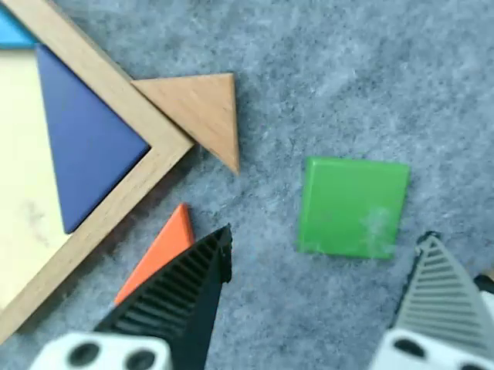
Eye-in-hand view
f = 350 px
**Would you say the green square is wider than 0.08m?
A: Yes B: No**
B

